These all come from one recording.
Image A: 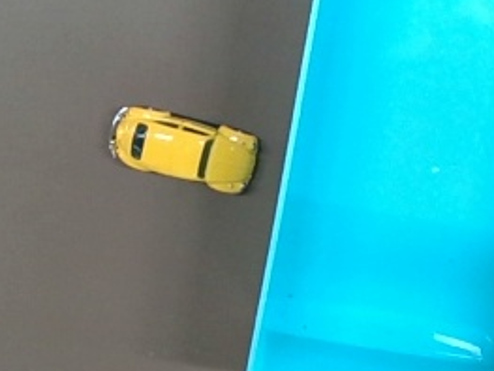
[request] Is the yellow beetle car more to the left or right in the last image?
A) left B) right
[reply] A
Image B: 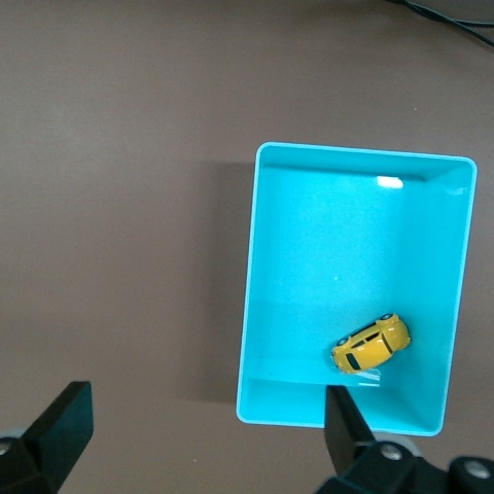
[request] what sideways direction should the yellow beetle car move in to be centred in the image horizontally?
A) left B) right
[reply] A
